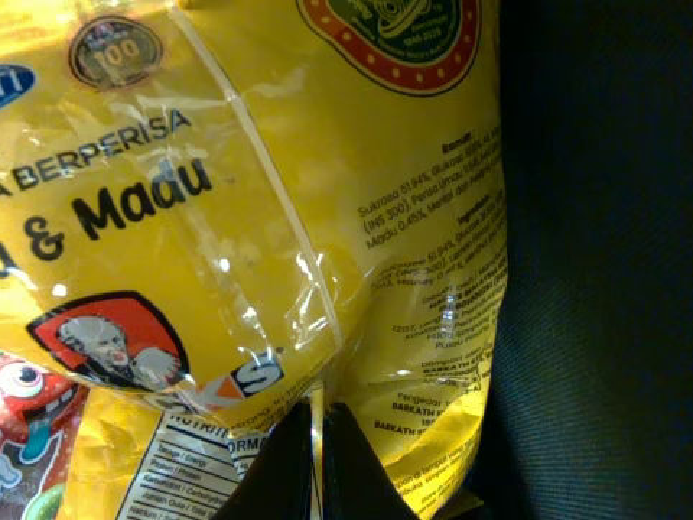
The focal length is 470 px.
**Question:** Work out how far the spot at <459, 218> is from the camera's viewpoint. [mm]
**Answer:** 92 millimetres

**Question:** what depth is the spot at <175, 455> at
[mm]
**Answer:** 92 millimetres

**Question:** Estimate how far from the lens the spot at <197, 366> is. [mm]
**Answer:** 75 millimetres

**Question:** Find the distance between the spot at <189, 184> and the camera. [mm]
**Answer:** 67 millimetres

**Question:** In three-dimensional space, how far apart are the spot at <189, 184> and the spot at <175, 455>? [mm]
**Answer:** 58 millimetres

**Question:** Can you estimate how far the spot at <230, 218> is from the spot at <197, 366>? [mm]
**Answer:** 25 millimetres

